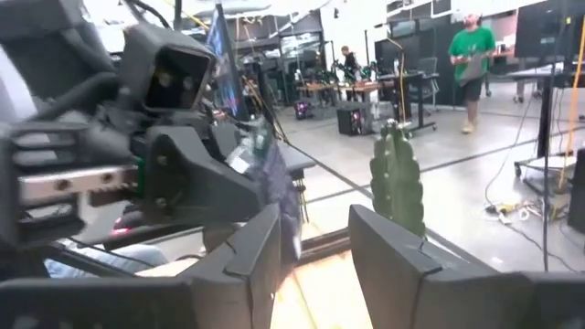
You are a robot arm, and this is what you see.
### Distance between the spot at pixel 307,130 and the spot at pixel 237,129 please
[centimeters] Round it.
569 cm or so.

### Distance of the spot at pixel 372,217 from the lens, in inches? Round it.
It's about 4 in away.

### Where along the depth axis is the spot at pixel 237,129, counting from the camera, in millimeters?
Estimated at 215 mm.

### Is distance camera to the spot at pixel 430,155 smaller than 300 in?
yes

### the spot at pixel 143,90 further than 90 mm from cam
yes

